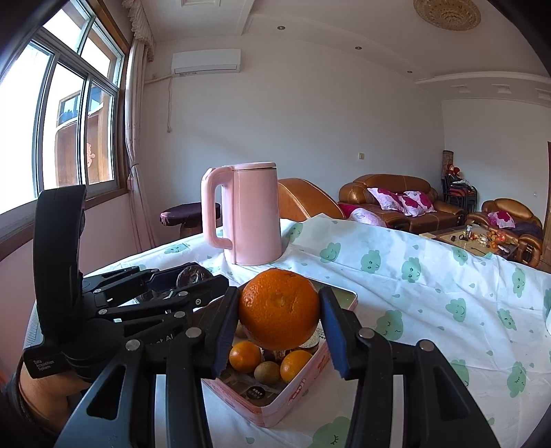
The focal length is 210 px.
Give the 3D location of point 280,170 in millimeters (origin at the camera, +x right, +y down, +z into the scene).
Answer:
(26, -804, 2451)

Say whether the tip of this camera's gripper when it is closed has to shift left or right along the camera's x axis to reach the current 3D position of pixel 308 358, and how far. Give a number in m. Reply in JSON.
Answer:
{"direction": "right", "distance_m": 0.029}

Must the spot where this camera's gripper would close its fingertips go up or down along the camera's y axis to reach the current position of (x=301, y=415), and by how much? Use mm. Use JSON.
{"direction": "down", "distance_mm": 132}

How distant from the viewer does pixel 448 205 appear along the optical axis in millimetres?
2594

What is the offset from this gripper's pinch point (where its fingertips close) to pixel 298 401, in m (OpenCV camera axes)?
(0.019, 0.127, 0.035)

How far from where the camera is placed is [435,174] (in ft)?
10.668

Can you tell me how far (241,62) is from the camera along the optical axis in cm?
187.9

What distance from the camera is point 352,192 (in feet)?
8.253

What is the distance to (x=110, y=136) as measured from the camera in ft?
4.409

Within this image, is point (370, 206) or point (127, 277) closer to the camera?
point (127, 277)

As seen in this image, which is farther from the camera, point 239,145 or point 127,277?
point 239,145

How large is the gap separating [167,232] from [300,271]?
2.137m

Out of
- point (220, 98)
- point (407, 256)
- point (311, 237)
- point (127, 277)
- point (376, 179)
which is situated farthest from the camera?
point (376, 179)

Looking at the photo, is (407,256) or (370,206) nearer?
(407,256)

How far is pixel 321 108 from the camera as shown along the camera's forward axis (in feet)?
7.706

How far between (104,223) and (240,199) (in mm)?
1567

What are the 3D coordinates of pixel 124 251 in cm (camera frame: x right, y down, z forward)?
(-141.0, 13.0, 155.9)

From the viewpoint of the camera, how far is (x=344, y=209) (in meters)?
1.573

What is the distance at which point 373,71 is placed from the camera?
232.8cm

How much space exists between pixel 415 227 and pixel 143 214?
9.613 ft

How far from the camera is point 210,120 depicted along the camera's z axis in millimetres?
2034

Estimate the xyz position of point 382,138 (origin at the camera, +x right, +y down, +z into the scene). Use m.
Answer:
(1.606, -1.529, 2.722)

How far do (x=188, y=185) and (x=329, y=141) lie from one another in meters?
1.849

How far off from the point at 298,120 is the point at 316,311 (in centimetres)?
268.3

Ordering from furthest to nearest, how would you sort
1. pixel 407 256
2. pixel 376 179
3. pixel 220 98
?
1. pixel 376 179
2. pixel 220 98
3. pixel 407 256

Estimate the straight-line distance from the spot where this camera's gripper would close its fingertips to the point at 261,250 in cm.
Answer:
32.7

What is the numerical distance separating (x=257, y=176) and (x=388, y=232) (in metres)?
0.318
